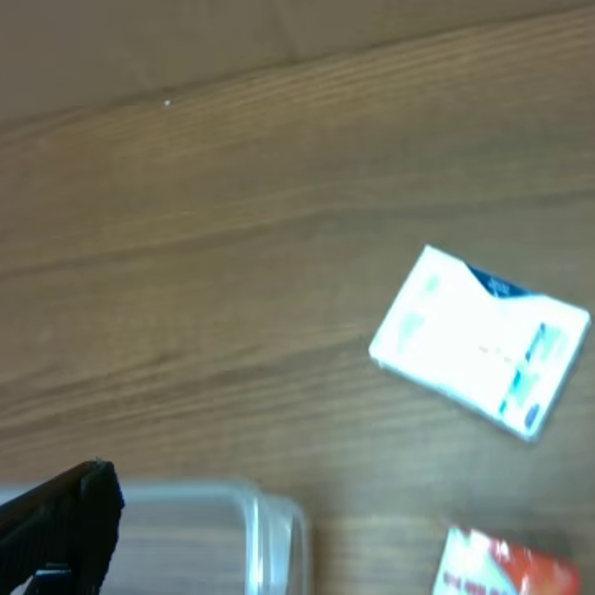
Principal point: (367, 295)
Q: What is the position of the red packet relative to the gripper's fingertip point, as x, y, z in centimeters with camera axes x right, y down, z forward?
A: 6.6, 11.0, 18.9
